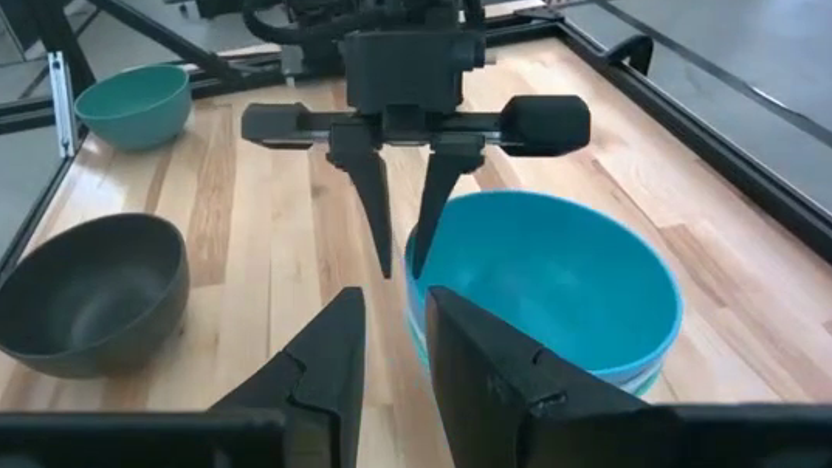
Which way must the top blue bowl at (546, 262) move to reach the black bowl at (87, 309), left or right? Left
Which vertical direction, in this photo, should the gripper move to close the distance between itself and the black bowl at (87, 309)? Down
